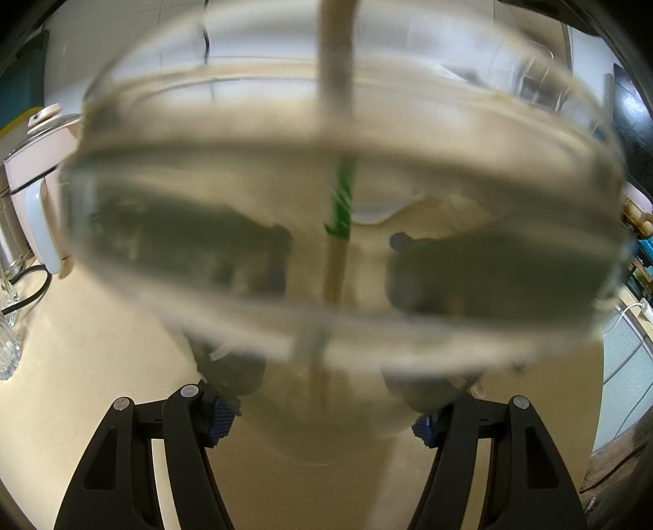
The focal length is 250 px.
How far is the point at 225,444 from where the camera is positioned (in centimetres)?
11.3

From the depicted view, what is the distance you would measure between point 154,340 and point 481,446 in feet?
0.814

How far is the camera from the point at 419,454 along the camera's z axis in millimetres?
112

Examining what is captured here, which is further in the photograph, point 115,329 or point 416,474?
point 115,329

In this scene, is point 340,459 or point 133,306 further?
point 133,306

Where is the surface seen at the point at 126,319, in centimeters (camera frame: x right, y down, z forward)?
(-17.1, 3.8, 17.0)

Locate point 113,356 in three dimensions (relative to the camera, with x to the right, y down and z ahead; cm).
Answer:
(-16.4, 6.3, 14.1)

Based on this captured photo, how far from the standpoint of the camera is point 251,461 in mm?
108

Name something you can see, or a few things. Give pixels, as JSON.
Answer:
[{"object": "clear glass cup", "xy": [334, 261]}, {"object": "white kettle", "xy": [36, 196]}, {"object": "white spoon", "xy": [375, 210]}]

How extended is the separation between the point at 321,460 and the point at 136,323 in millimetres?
179

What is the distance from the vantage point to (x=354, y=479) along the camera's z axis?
10.3 cm

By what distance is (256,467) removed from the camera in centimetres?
10.6

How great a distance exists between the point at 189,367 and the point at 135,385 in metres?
0.047

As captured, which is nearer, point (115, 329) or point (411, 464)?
point (411, 464)

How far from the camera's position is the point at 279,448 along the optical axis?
0.371 ft

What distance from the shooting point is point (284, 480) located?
102 mm

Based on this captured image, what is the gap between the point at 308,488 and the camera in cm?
9.9

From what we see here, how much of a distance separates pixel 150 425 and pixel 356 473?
0.109m
